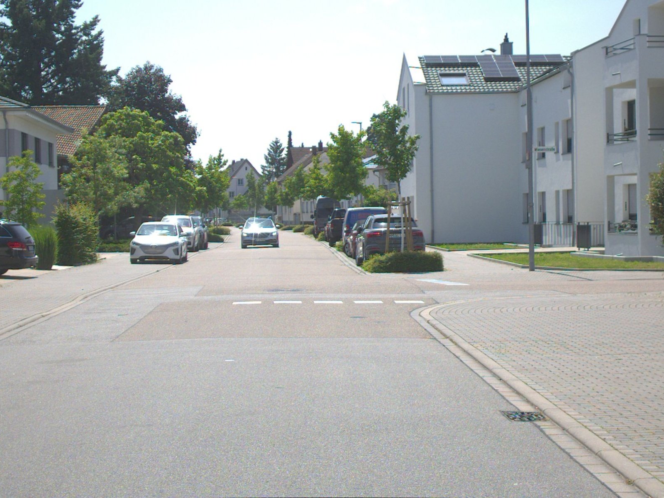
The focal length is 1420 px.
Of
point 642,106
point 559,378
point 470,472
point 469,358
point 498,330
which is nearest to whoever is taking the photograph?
point 470,472

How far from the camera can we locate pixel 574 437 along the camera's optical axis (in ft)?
32.6

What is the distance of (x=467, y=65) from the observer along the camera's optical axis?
71.4 metres

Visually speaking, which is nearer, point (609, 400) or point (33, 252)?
point (609, 400)

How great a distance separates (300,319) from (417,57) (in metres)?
53.9

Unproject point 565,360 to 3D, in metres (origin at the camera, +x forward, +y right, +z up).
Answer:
(14.82, 2.43, -1.15)

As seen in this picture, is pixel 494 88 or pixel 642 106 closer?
pixel 642 106

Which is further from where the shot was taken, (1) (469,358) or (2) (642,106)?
(2) (642,106)

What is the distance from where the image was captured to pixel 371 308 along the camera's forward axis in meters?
22.7

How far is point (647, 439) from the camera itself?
32.0ft

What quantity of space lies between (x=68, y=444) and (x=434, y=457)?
253cm

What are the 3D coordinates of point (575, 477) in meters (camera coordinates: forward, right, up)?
(8.61, 1.47, -1.37)

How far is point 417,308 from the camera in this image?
22769mm

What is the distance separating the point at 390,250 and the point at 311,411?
1077 inches

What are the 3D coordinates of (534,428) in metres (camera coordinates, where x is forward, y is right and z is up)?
(10.44, 1.49, -1.31)

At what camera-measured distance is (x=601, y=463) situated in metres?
8.95

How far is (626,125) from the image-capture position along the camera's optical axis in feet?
164

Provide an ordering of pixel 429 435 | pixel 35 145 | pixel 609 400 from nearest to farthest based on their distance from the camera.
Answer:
pixel 429 435 < pixel 609 400 < pixel 35 145

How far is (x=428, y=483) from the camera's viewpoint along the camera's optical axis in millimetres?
8272

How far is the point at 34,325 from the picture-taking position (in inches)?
830

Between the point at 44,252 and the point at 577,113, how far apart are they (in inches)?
1109

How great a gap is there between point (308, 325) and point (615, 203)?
38.4m

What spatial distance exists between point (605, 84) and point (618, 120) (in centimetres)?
983
